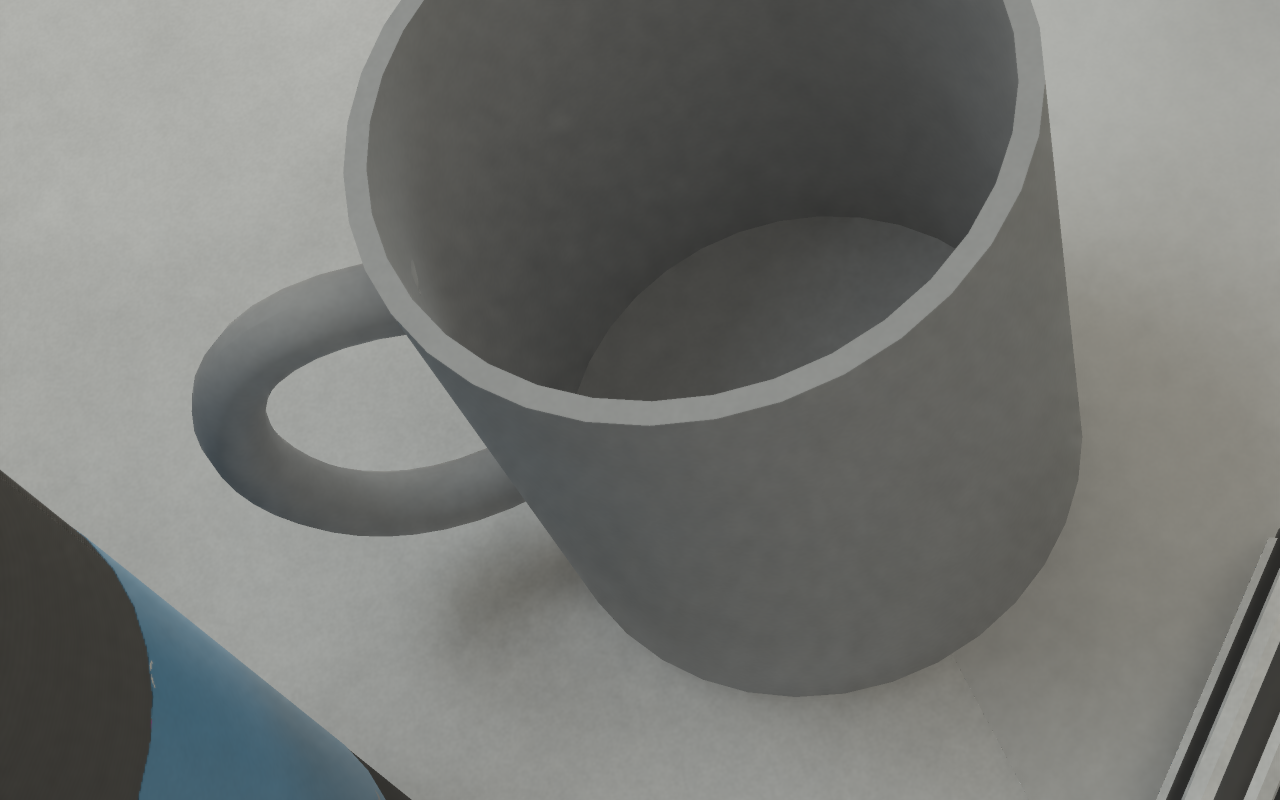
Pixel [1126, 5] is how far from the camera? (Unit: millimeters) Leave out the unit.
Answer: 347
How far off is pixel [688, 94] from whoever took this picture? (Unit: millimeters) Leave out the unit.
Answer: 305
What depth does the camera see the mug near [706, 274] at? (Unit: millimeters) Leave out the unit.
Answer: 338
